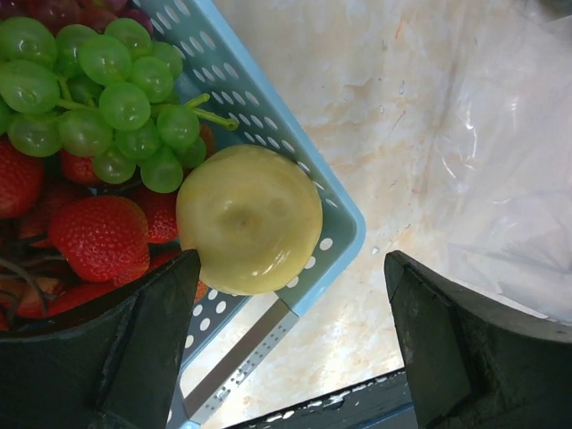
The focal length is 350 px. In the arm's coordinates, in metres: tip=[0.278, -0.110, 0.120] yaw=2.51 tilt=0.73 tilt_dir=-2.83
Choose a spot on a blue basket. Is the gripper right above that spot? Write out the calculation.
Blue basket: pixel (221, 69)
Going straight down, the gripper lands at: (287, 256)
Error right in the picture ≈ -0.013 m
Error up in the picture ≈ 0.079 m
Picture right, in the arm's axes = (cos(yaw), sin(yaw)) = (cos(2.51), sin(2.51)) = (-0.807, 0.590)
Picture up, in the arm's axes = (-sin(yaw), cos(yaw)) = (-0.590, -0.807)
Move = error right × picture right + error up × picture up = -0.013 × (-0.807, 0.590) + 0.079 × (-0.590, -0.807) = (-0.036, -0.071) m
New position = tip + move = (0.278, -0.110) + (-0.036, -0.071) = (0.242, -0.181) m
Distance to move = √((-0.036)² + (-0.071)²) = 0.080 m
Lined up (within 0.02 m)? 0.080 ≥ 0.02, so no
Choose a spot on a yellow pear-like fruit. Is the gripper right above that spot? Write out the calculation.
Yellow pear-like fruit: pixel (248, 207)
Going straight down, the gripper lands at: (287, 256)
Error right in the picture ≈ -0.014 m
Error up in the picture ≈ 0.023 m
Picture right, in the arm's axes = (cos(yaw), sin(yaw)) = (cos(2.51), sin(2.51)) = (-0.807, 0.590)
Picture up, in the arm's axes = (-sin(yaw), cos(yaw)) = (-0.590, -0.807)
Move = error right × picture right + error up × picture up = -0.014 × (-0.807, 0.590) + 0.023 × (-0.590, -0.807) = (-0.002, -0.027) m
New position = tip + move = (0.278, -0.110) + (-0.002, -0.027) = (0.276, -0.137) m
Distance to move = √((-0.002)² + (-0.027)²) = 0.027 m
Lined up (within 0.02 m)? 0.027 ≥ 0.02, so no
